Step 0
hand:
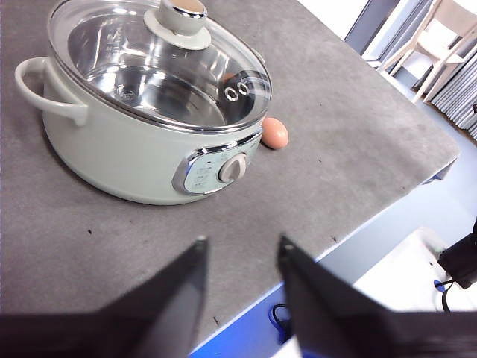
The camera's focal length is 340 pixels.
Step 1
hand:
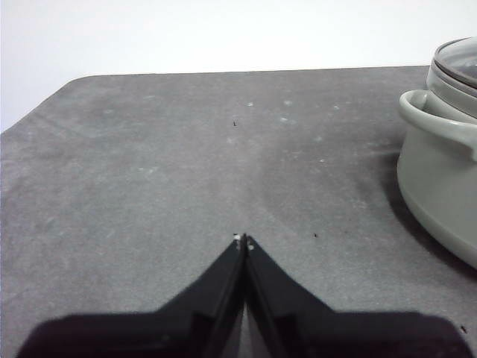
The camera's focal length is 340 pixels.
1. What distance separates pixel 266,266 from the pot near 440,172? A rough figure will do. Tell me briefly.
My estimate is 0.21 m.
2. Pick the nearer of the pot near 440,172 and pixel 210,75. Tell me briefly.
Should be the pot near 440,172.
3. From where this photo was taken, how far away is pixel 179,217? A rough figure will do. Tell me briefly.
Its depth is about 0.34 m.
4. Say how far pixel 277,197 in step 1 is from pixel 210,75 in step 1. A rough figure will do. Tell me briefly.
Looks like 0.46 m.
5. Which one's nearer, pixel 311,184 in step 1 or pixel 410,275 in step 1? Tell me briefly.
Pixel 410,275 in step 1, I think.
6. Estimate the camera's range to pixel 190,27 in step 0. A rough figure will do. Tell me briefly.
Pixel 190,27 in step 0 sits about 0.33 m away.
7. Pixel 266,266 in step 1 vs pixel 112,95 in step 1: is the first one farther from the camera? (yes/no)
no
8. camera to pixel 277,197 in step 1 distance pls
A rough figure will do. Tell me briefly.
Somewhere near 0.36 m.
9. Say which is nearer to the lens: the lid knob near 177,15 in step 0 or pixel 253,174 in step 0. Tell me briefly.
the lid knob near 177,15 in step 0
